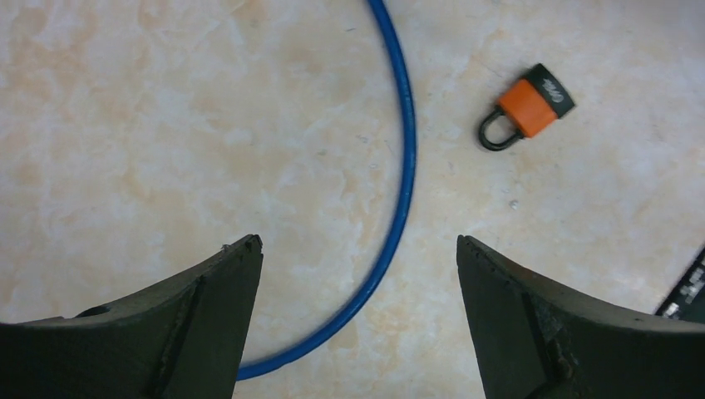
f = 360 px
**Question:** Which way, and how far, should the hand shift sideways to be centered on the small orange padlock in centimeters? A rough figure will do. Spell it out.
**Answer:** fourteen centimetres to the right

**Question:** Along the gripper's pointing direction, how far is the fingertip plane from the small orange padlock in centimeters? A rough figure will do. Spell it out.
**Answer:** sixteen centimetres

